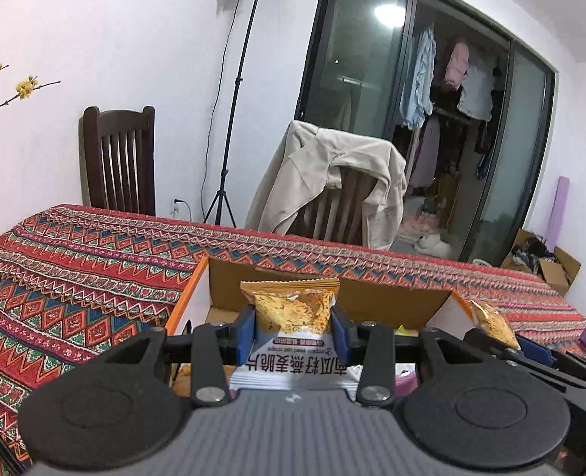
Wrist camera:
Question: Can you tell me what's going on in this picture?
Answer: A black gripper is holding a shiny packet over an open box on a table with a patterned cloth, with chairs and an open wardrobe of clothes behind it.

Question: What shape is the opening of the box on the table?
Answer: Roughly rectangular

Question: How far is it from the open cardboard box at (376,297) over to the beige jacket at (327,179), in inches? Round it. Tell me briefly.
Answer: About 31 inches, straight-line.

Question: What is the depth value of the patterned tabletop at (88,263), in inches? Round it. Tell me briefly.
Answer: 14 inches from the camera.

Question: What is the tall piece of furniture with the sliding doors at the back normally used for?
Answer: It is normally used for storing and hanging clothes.

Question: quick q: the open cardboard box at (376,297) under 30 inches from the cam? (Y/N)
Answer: Y

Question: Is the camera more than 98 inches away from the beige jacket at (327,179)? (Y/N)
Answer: N

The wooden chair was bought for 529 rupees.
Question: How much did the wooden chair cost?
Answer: 529 rupees

